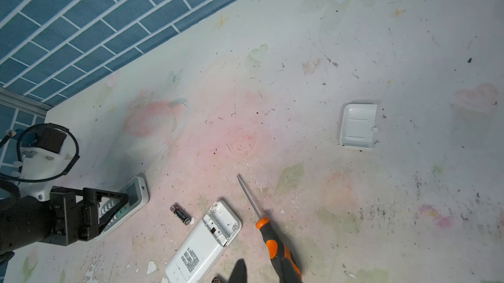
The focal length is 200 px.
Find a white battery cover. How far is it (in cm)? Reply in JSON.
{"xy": [358, 125], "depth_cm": 25.4}
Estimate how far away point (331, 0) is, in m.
0.326
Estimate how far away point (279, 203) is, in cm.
26.9
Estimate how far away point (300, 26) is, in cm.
33.6
